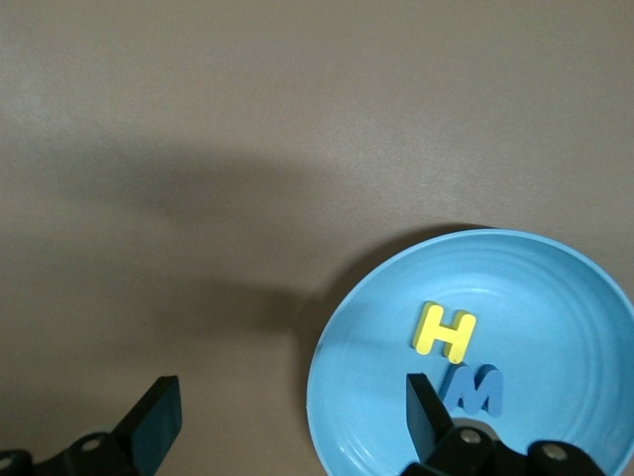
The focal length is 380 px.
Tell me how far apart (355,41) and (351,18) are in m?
0.012

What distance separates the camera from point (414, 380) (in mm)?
140

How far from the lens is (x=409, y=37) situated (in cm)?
21.4

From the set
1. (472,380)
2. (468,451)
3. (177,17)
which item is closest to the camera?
(468,451)

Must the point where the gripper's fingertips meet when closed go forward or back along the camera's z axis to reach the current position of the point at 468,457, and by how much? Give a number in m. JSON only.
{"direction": "back", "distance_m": 0.069}

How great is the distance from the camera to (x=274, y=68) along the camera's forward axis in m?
0.215

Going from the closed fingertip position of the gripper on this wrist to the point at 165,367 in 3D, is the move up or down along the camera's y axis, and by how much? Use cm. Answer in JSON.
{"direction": "down", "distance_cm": 2.0}

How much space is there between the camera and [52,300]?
232mm

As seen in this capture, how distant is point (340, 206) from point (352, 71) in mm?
77

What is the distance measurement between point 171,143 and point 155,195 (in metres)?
0.032

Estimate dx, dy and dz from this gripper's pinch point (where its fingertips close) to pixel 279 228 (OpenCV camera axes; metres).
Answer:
(-0.013, -0.066, 0.064)

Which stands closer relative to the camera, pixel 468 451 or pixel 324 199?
pixel 468 451

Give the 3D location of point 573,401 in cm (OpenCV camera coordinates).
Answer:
(16.0, 10.2, 24.0)

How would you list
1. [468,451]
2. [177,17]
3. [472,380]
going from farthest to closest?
1. [472,380]
2. [177,17]
3. [468,451]

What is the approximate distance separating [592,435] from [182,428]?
0.845 feet

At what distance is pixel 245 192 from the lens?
22.5cm

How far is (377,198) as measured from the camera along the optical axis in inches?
8.91

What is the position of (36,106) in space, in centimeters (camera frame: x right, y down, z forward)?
(-16.1, -7.6, 21.6)

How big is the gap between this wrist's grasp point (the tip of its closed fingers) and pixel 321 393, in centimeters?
6.7

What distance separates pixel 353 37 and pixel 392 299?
0.498ft

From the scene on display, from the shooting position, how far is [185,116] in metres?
0.218

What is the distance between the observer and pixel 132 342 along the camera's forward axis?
0.776ft

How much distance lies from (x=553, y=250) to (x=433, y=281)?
66 millimetres

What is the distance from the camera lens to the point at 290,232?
228 millimetres

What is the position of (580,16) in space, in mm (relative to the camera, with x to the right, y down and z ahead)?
(146, -125, 213)

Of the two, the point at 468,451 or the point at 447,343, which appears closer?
the point at 468,451
